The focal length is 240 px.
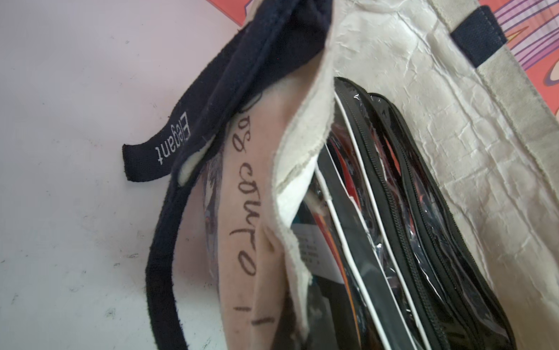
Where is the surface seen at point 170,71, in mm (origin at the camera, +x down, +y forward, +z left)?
(-122, 308, 136)

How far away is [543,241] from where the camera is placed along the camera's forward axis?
0.179 m

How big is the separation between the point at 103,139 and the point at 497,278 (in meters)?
0.374

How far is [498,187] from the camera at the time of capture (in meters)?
0.198

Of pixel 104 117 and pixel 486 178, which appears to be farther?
pixel 104 117

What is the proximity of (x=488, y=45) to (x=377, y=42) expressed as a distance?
0.287ft

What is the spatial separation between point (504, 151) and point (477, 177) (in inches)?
1.14

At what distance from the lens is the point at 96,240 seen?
7.91 inches

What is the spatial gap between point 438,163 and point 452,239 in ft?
0.224

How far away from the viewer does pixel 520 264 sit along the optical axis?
7.32 inches

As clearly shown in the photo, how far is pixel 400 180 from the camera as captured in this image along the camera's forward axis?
0.661 ft

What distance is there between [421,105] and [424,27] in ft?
0.205

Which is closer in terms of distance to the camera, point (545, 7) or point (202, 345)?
point (202, 345)

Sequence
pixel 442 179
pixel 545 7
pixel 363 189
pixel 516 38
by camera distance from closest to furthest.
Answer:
pixel 363 189 → pixel 442 179 → pixel 545 7 → pixel 516 38

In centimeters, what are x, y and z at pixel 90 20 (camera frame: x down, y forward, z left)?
(-16.2, 27.7, 21.0)

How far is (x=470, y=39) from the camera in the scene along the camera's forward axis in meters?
0.179

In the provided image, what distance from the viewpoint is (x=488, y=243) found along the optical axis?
0.203 m

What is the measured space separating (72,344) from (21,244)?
7.2cm

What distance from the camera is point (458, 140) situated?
0.205 m

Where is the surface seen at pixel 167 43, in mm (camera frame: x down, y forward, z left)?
(-164, 325, 147)

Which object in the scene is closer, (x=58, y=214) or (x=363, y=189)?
(x=363, y=189)

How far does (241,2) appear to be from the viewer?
43.9 centimetres

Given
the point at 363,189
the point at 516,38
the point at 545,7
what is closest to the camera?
the point at 363,189
